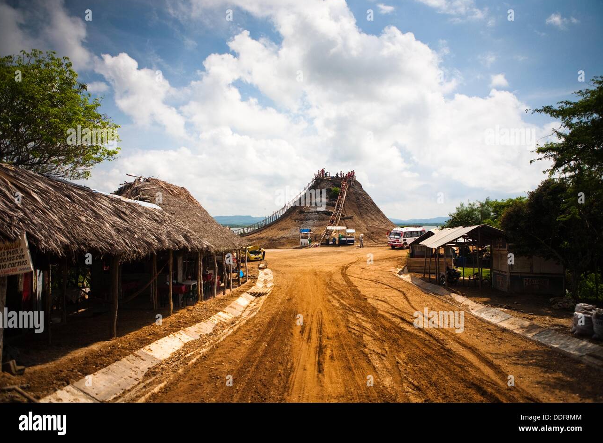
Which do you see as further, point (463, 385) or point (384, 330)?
point (384, 330)

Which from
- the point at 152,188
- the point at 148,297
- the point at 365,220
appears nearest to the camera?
the point at 148,297

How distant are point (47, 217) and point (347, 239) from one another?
41568mm

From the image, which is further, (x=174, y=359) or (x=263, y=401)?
(x=174, y=359)

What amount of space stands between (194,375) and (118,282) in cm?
929

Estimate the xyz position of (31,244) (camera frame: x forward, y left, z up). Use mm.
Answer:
(7527, 6285, -525)

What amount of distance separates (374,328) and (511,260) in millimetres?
9015

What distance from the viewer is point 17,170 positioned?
8439 mm

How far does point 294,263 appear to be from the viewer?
30.4 metres

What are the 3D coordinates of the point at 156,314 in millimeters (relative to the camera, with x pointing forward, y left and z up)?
(12564, 5633, -3601)

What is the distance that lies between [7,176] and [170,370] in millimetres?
6037

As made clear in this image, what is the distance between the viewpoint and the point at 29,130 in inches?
642

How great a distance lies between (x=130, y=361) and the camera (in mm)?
7865

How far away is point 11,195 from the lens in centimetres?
712

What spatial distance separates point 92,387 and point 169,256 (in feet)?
21.5

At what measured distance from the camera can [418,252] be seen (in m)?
26.6

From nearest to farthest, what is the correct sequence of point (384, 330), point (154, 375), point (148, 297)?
point (154, 375), point (384, 330), point (148, 297)

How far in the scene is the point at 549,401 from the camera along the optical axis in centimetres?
600

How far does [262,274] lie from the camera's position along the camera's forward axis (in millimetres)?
24989

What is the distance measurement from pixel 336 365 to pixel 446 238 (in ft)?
44.2

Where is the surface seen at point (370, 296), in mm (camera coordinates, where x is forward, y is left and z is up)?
(16416, -3511, -3771)

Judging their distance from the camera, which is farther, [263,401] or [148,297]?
[148,297]

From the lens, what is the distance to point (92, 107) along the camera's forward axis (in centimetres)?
1887
